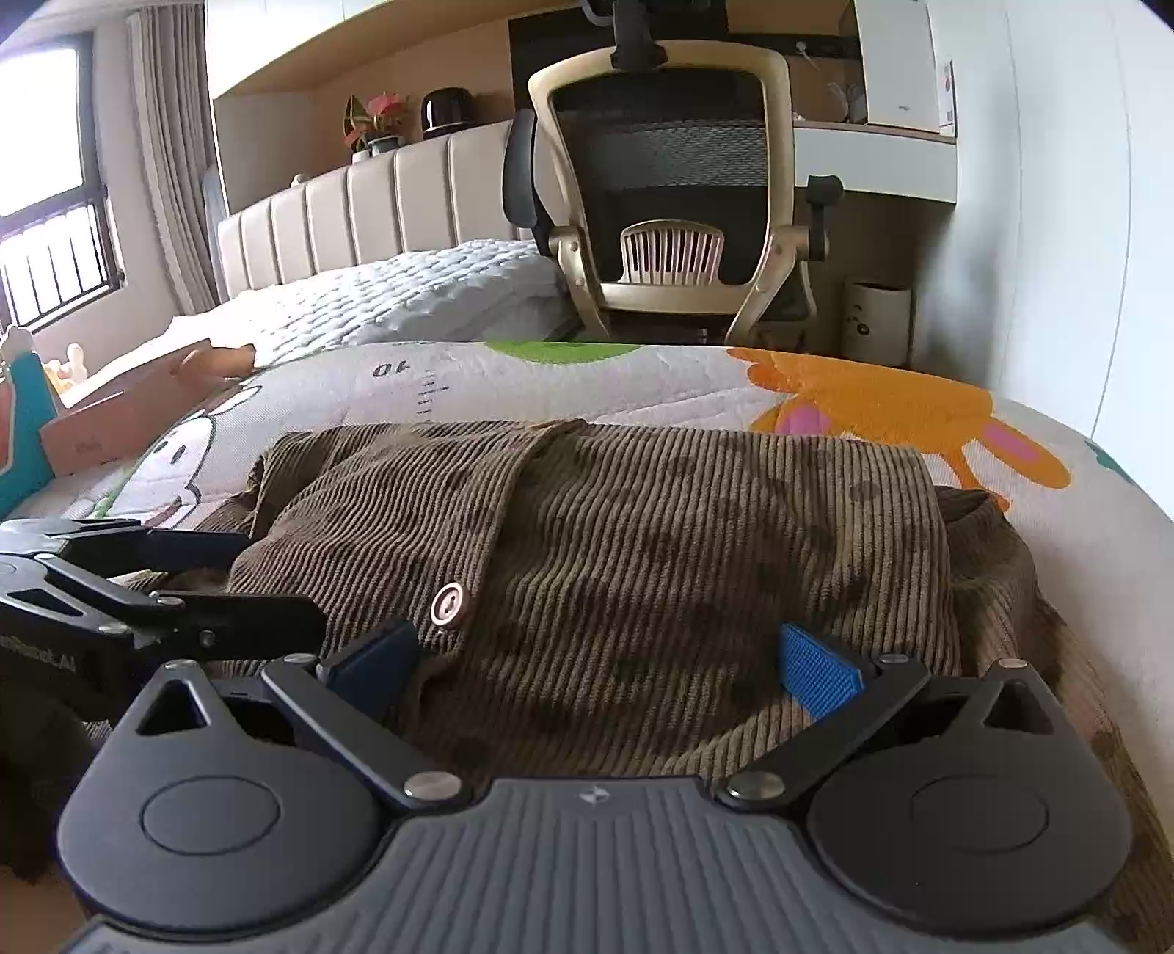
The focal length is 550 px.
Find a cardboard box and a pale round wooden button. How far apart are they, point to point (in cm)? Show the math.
Cardboard box: at (128, 405), depth ≈ 37.6 cm
Pale round wooden button: at (450, 604), depth ≈ 13.5 cm
Gap in the image plane ≈ 41.8 cm
Depth gap = 37.6 − 13.5 = 24.1 cm
Total distance = √(gap in the image plane² + depth gap²) = √(41.8² + 24.1²) = 48.2 cm
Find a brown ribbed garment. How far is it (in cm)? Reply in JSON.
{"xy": [633, 568], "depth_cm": 14.4}
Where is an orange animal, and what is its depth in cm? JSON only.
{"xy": [886, 405], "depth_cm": 27.2}
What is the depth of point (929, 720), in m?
0.07
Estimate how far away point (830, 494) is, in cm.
16.6
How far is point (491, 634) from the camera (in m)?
0.13
